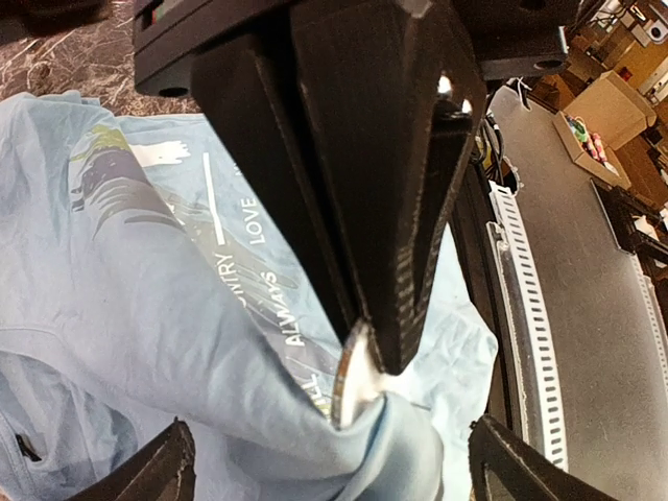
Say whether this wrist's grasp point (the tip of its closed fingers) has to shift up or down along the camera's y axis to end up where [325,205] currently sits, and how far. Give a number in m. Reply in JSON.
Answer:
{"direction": "up", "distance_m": 0.063}

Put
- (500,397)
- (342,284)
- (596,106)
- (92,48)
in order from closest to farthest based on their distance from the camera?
(342,284) → (500,397) → (92,48) → (596,106)

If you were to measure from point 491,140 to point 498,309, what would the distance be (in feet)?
0.87

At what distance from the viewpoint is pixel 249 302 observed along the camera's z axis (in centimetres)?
24.3

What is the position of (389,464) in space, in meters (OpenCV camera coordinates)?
(0.015, 0.049, 0.072)

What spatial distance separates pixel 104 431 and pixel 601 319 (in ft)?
1.80

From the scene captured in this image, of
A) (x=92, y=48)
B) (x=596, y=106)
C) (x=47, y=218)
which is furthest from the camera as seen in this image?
(x=596, y=106)

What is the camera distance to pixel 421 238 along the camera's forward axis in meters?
0.09

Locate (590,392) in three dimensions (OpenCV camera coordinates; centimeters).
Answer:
(30.6, 16.3, 31.3)

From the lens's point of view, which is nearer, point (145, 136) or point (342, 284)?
point (342, 284)

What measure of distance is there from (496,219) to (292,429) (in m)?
0.39

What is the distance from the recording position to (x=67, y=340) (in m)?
0.19

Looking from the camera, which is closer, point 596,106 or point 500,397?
point 500,397

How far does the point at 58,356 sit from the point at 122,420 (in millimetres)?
60

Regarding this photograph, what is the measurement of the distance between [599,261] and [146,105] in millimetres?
635

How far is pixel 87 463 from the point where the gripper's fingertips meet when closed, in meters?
0.18

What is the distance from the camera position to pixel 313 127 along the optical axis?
5.5 centimetres

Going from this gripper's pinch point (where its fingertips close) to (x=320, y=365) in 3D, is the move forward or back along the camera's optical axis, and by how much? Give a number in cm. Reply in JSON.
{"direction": "forward", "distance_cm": 14.6}

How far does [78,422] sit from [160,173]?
0.663ft

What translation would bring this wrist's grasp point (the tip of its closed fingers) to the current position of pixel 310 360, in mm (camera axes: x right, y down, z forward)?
(-12, 21, 146)

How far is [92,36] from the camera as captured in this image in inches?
13.38

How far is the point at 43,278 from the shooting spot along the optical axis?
20.2 centimetres

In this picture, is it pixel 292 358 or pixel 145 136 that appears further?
pixel 145 136

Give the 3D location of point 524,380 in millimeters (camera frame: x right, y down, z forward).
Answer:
(191, 123, 292)

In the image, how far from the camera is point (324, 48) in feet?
0.15

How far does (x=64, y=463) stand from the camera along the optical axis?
155mm

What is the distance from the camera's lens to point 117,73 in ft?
1.04
